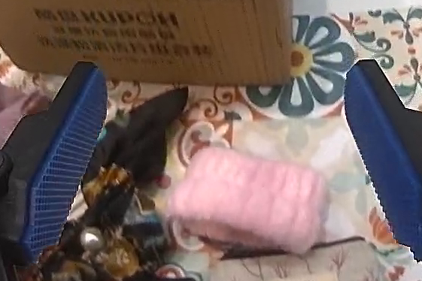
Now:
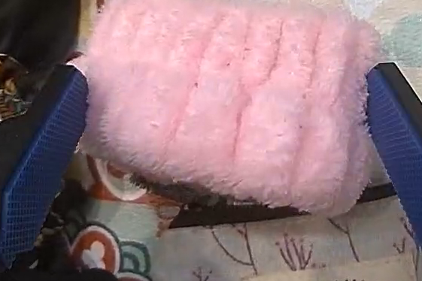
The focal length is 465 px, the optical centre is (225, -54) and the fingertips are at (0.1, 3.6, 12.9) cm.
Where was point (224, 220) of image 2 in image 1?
[247, 256]
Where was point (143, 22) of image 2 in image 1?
[224, 164]
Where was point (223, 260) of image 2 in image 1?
[247, 275]
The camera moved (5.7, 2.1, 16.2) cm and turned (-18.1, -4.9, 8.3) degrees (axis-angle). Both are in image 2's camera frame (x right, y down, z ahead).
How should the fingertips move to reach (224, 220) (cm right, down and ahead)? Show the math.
In image 1: (247, 256)
Lens distortion: too large to triangulate
Estimated depth ≈ 11.9 cm
Right of the camera ≈ 0.0 cm
Down from the camera ≈ 8.0 cm
Offset = (right, down, depth) - fingertips = (0.0, 8.0, 11.9) - (0.1, 3.6, 12.9) = (-0.1, 4.4, -1.0) cm
Would closing now pinch that exact spot? no
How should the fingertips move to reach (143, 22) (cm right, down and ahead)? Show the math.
In image 1: (224, 164)
Lens distortion: large, but it has little effect on this depth
Corrected for the turn = (224, 164) rotated by (18.1, 4.9, -8.3) degrees = (281, 0)
Shift in x = 281 - 143 = 138 px
Pixels from centre = 281 - 225 = 56 px
Depth = (focal length × move right - pixels from centre × move ahead) / shift = (465 × 5.7 - 56 × 16.2) / 138 = (2650.5 - 907.2) / 138 = 1743.3 / 138 = 12.6 cm
Right of the camera = (x - centre x) × depth / focal length = (143 - 225) × 12.6 / 465 = -2.2 cm
Down from the camera = (y - centre y) × depth / focal length = (22 - (-54)) × 12.6 / 465 = 2.1 cm
Offset = (right, down, depth) - fingertips = (-2.2, 2.1, 12.6) - (0.1, 3.6, 12.9) = (-2.3, -1.5, -0.3) cm
Would closing now pinch that exact spot? maybe
